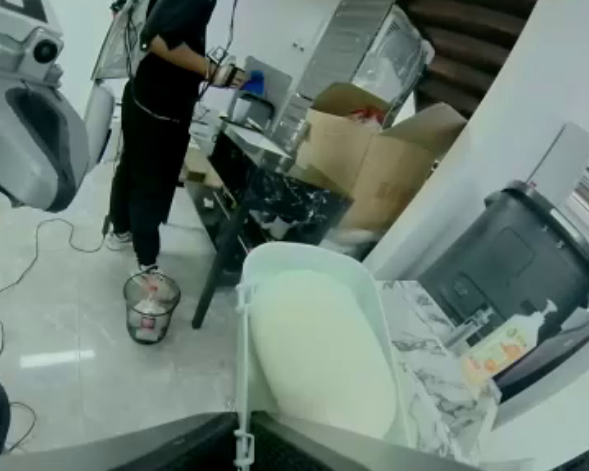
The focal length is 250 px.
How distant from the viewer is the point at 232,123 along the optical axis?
132.9cm

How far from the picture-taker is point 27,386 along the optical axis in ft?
1.565

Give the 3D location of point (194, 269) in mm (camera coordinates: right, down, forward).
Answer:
(-624, 203, 1463)

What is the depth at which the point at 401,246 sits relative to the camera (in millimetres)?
1151

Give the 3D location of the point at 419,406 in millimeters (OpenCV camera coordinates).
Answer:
(232, 282, 356)

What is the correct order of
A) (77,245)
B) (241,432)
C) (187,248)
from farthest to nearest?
(187,248) → (77,245) → (241,432)

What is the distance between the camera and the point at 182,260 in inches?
58.48

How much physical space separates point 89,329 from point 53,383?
29.8 cm

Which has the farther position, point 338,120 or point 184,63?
point 338,120

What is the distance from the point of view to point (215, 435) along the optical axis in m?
0.070

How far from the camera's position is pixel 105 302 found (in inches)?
38.12

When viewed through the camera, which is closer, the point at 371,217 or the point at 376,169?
the point at 376,169

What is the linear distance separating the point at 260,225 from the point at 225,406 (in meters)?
1.043

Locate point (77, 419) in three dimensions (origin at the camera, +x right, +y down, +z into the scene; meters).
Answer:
(-0.758, 0.623, 0.513)

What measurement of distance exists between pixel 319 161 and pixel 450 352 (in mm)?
984

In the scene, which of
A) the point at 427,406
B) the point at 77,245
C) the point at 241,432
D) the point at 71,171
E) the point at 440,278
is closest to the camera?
the point at 241,432

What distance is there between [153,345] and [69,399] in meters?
0.432

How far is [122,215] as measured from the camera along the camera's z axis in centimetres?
121.6

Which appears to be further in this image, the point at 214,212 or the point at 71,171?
the point at 214,212

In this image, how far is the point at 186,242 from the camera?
5.393ft

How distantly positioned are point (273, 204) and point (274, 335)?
78.9 cm

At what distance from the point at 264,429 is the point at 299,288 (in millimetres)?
69

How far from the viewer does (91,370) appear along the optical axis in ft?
2.250
